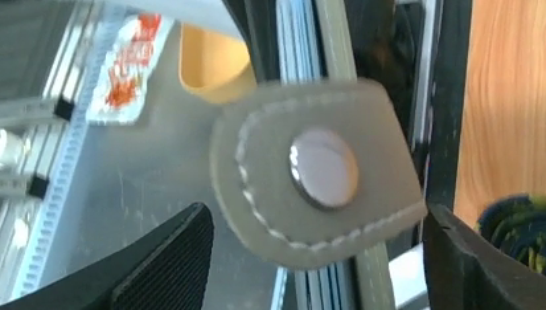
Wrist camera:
- is pixel (165, 64) further away than 40 in from cam
True or false?
- false
- Could you estimate how far pixel (501, 86) is from the camera?
- 18.7 in
- What is the depth value of pixel (1, 174)?
- 31.6 in
- how much deeper in the frame is pixel (208, 82) than pixel (336, 41)
- 20.8 in
- Depth of pixel (89, 296) from the viewer?
- 3.5 in
- I need the actual distance from pixel (501, 86) to pixel (274, 106), not the on-screen one.
- 16.7 in
